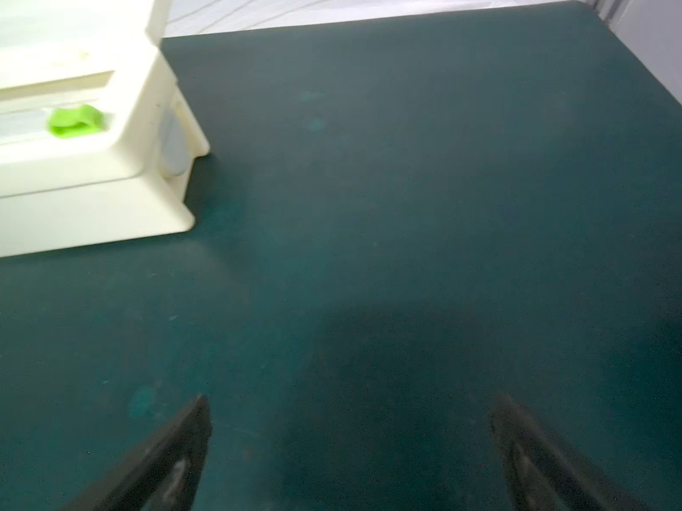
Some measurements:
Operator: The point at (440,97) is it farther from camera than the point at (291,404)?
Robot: Yes
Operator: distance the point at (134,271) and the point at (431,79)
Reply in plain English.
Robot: That's roughly 32.0cm.
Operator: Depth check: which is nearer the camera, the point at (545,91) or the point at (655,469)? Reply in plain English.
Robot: The point at (655,469) is the nearer one.
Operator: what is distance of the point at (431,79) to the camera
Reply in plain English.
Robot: It's roughly 30.4cm from the lens.
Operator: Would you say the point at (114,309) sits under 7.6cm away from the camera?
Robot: No
